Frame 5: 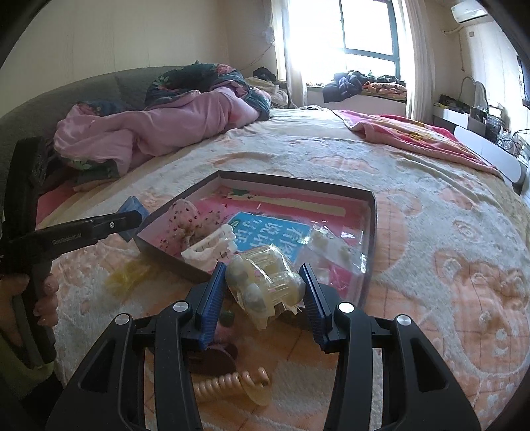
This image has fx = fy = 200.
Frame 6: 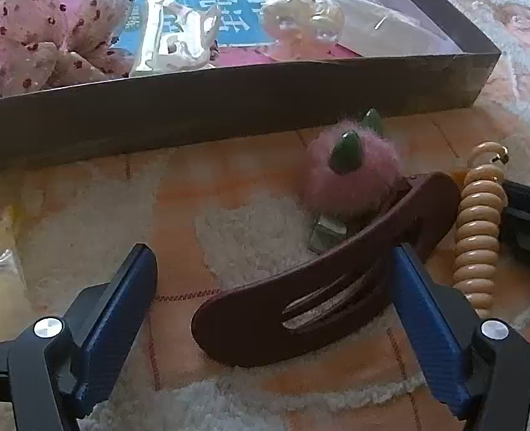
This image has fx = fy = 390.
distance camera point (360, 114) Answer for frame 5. 1.200 m
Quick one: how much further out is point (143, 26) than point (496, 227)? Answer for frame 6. 0.026 m
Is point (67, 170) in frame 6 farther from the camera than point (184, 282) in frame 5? nope
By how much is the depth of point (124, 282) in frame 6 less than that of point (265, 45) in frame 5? 1.904 m
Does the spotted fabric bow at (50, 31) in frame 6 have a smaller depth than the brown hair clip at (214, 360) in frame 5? nope
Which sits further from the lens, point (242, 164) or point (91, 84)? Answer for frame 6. point (242, 164)
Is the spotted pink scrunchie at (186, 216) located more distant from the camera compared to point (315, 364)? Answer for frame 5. yep
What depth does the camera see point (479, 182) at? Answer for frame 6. 0.135 m
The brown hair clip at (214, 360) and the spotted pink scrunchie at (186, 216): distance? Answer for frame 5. 0.198 m
